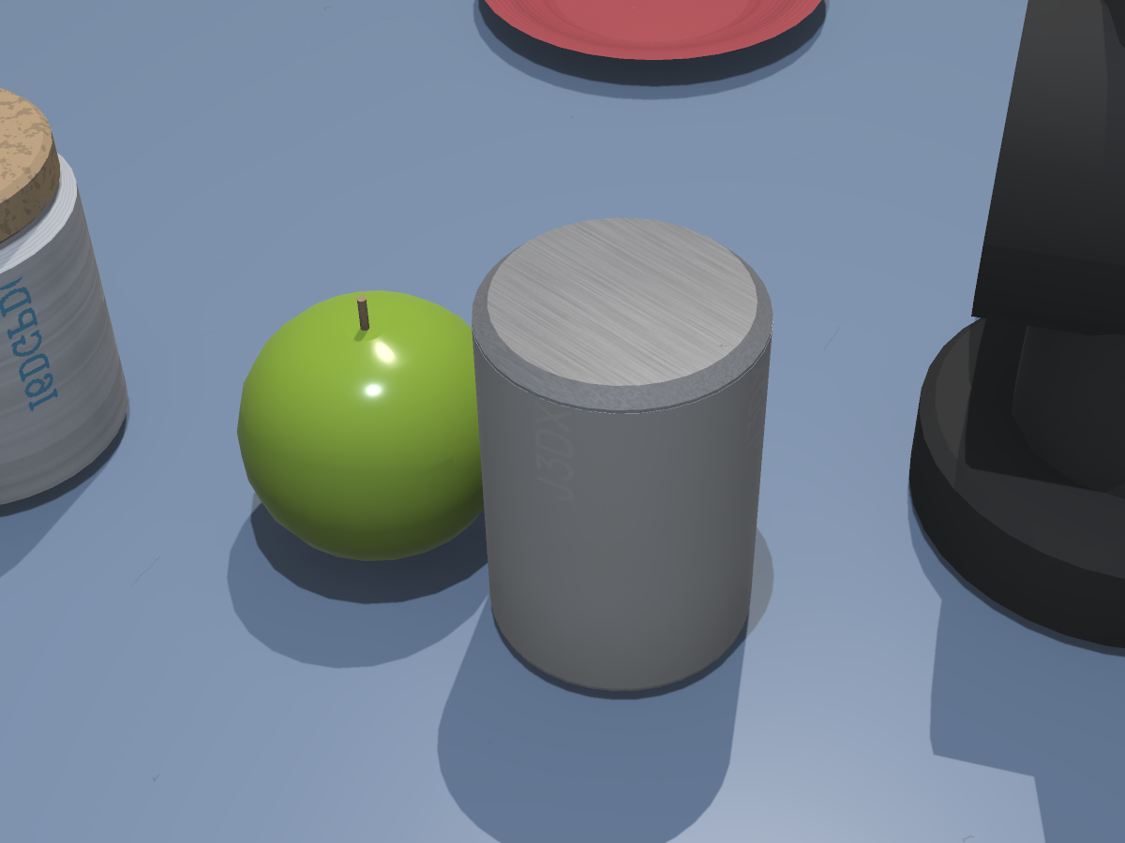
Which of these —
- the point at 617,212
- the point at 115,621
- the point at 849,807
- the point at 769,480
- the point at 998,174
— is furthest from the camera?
the point at 617,212

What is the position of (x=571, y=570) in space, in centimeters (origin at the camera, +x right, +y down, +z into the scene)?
(0.2, 3.8, 44.7)

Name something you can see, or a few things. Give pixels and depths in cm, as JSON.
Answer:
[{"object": "can", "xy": [621, 448], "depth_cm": 41.5}]

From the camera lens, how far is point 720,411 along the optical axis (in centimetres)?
41.8

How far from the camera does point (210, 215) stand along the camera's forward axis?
648 mm

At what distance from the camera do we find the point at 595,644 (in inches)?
18.26

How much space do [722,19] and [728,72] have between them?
0.118ft

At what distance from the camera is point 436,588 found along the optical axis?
51.0 cm

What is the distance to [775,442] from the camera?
0.553m

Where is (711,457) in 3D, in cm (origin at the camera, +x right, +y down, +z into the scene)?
(3.6, 0.9, 42.6)

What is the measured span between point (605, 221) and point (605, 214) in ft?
0.627

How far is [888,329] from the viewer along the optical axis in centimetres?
59.3

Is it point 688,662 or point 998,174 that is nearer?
point 998,174

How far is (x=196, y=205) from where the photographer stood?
0.653 m

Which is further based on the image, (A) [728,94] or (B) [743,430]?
(A) [728,94]

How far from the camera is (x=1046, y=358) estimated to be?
1.569 ft

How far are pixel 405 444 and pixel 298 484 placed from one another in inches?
1.26

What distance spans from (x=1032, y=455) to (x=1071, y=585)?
0.041 meters
